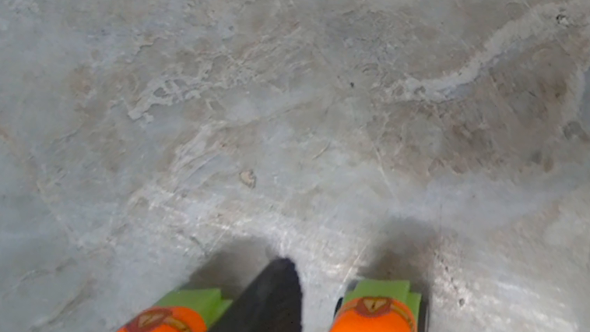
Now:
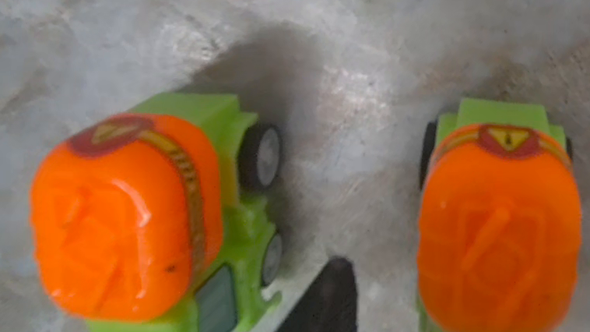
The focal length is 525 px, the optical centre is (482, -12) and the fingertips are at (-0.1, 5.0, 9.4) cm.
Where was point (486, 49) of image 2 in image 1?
[376, 245]
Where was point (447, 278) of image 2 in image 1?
out of view
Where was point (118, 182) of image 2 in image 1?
out of view
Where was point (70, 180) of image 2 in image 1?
out of view
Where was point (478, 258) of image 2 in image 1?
out of view
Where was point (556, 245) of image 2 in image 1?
out of view
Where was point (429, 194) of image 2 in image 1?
out of view
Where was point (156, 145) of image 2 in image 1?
[174, 325]
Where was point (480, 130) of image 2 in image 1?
[359, 301]
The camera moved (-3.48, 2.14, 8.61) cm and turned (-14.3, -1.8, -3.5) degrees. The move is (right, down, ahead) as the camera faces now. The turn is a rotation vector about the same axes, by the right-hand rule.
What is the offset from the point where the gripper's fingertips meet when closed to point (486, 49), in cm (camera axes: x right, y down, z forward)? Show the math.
In image 1: (376, 245)
Lens distortion: small
Corrected for the turn = (376, 245) rotated by (14.3, 1.8, 3.5) degrees = (391, 91)
Parallax in x = 391 - 486 = -95 px
Pixels from centre = 391 - 482 = -91 px
Depth = (focal length × move right - pixels from centre × move ahead) / parallax = (525 × (-3.48) - (-91) × 8.61) / (-95) = (-1827 - (-783.51)) / (-95) = -1043.49 / (-95) = 11.0 cm
Right of the camera = (x - centre x) × depth / focal length = (486 - 482) × 11.0 / 525 = 0.1 cm
Down from the camera = (y - centre y) × depth / focal length = (49 - (-12)) × 11.0 / 525 = 1.3 cm
From the fingertips = (right, down, depth) - fingertips = (0.1, 1.3, 11.0) - (-0.1, 5.0, 9.4) = (0.2, -3.7, 1.6) cm
Between the fingers? no
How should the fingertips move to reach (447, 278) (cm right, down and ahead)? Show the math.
In image 1: out of view, so can't triangulate
Estimated depth ≈ 8.0 cm
Right of the camera ≈ -0.5 cm
Down from the camera ≈ 4.1 cm
From the fingertips = (right, down, depth) - fingertips = (-0.5, 4.1, 8.0) - (-0.1, 5.0, 9.4) = (-0.4, -0.9, -1.4) cm
Between the fingers? maybe
